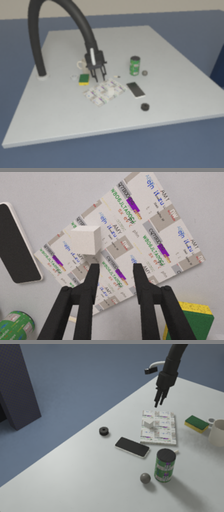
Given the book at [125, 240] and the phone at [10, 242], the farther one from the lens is the phone.
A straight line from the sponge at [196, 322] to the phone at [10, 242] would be 33.2 centimeters long.
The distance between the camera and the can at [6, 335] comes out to 29.6 centimeters.
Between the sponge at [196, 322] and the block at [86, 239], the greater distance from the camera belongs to the sponge.
